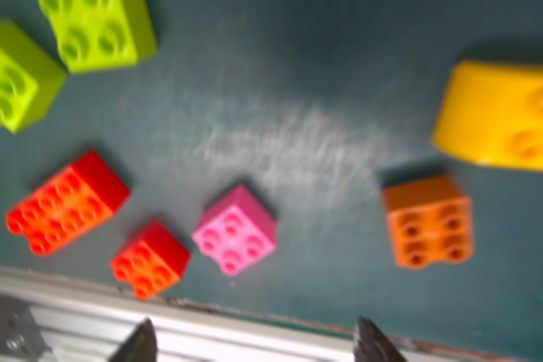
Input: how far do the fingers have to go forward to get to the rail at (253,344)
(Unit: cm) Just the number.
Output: 8
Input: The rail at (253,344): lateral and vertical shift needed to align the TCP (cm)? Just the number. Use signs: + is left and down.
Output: (-1, 12)
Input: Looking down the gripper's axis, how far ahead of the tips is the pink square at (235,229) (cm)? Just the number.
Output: 6
